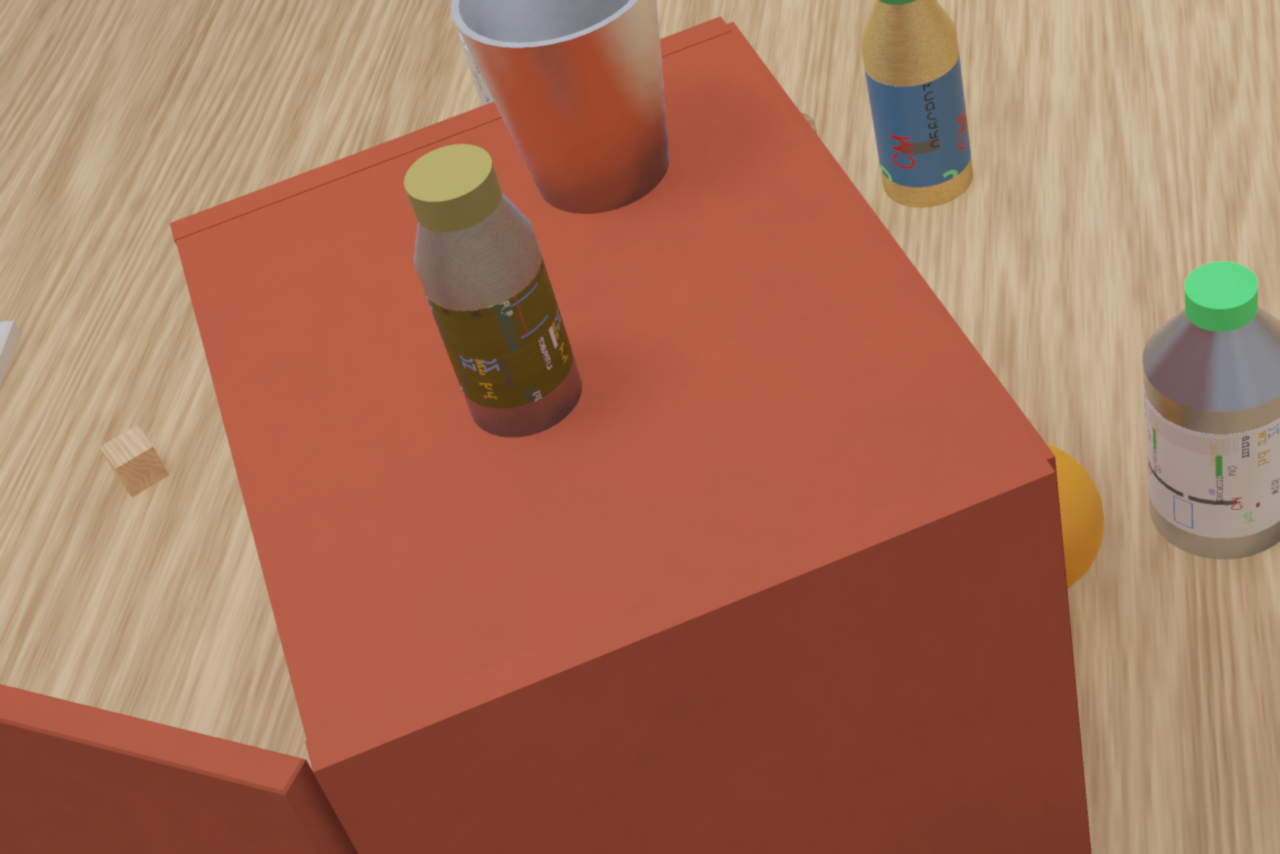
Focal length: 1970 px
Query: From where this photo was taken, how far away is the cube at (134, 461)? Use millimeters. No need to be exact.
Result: 1082 millimeters.
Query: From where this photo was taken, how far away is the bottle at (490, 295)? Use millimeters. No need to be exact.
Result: 661 millimeters.
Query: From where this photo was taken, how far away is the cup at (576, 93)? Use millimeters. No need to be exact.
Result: 740 millimeters.
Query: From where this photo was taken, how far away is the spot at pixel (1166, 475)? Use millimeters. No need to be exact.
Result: 888 millimeters.
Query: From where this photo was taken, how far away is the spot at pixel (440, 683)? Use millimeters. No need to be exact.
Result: 634 millimeters.
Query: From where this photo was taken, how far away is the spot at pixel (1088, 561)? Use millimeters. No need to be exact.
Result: 882 millimeters.
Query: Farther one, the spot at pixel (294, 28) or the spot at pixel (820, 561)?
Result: The spot at pixel (294, 28).
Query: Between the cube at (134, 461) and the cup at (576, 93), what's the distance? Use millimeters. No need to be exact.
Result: 450 millimeters.
